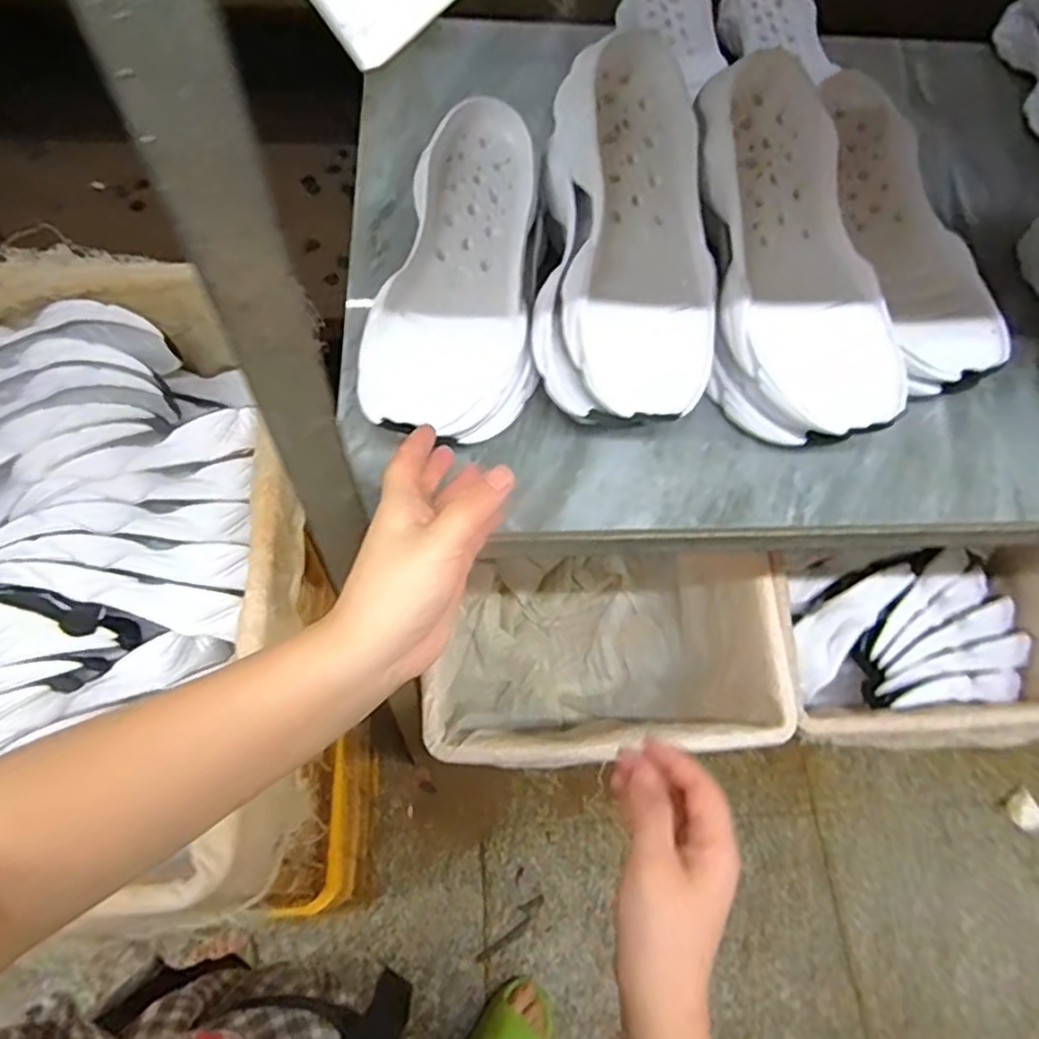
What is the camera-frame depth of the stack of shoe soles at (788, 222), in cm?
51.2
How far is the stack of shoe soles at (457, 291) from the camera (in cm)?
51.7
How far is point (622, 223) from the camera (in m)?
0.480
